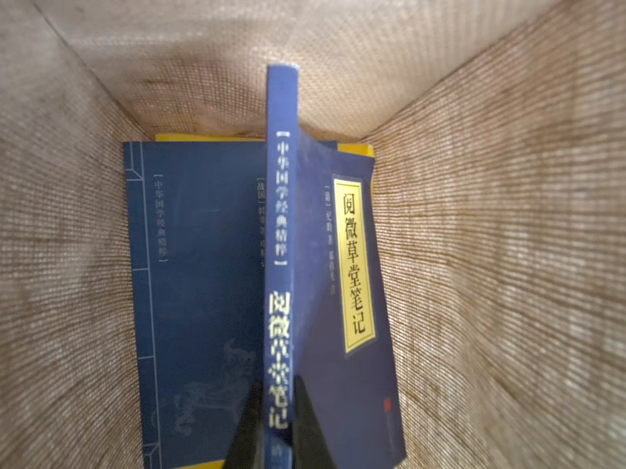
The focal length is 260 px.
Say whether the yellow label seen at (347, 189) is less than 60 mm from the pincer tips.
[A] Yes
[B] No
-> B
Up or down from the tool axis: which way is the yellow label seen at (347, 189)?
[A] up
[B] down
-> A
